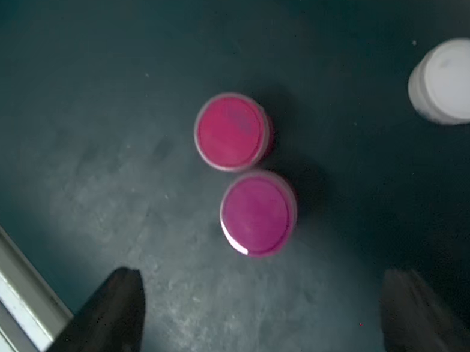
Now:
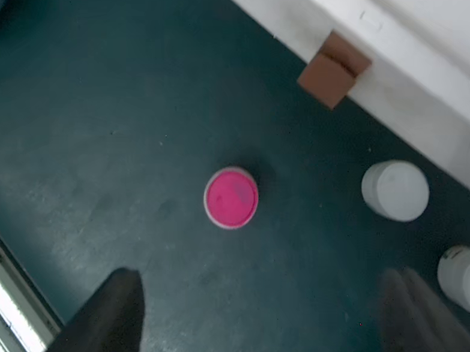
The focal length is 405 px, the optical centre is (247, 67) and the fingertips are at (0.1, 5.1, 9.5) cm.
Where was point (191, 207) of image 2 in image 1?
[189, 146]
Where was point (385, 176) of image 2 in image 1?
[435, 63]
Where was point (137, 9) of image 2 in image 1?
out of view
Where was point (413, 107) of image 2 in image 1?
out of view
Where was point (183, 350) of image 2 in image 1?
[198, 319]
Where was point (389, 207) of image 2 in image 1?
[447, 105]
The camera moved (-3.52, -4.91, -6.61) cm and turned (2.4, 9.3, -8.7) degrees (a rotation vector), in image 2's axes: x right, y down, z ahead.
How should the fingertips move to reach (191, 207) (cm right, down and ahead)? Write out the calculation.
In image 1: (189, 146)
Lens distortion: small
With the camera's turn undone = (189, 146) rotated by (-2.4, -9.3, 8.7) degrees = (106, 152)
Disparity in x = 106 - 191 = -85 px
Pixels from centre = 106 - 247 = -141 px
Depth = (focal length * move right - pixels from centre * move ahead) / disparity = (405 * (-3.52) - (-141) * (-6.61)) / (-85) = (-1425.6 - 932.01) / (-85) = -2357.61 / (-85) = 27.7 cm
Right of the camera ≈ -3.8 cm
Down from the camera ≈ 9.0 cm
Offset = (right, down, depth) - fingertips = (-3.8, 9.0, 27.7) - (0.1, 5.1, 9.5) = (-3.9, 3.9, 18.2) cm
Between the fingers? no
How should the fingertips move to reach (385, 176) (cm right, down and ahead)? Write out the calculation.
In image 1: (435, 63)
Lens distortion: small, but non-square pixels can throw off triangulation
Estimated depth ≈ 26.4 cm
Right of the camera ≈ 9.0 cm
Down from the camera ≈ 6.7 cm
Offset = (right, down, depth) - fingertips = (9.0, 6.7, 26.4) - (0.1, 5.1, 9.5) = (8.9, 1.6, 16.9) cm
Between the fingers? no
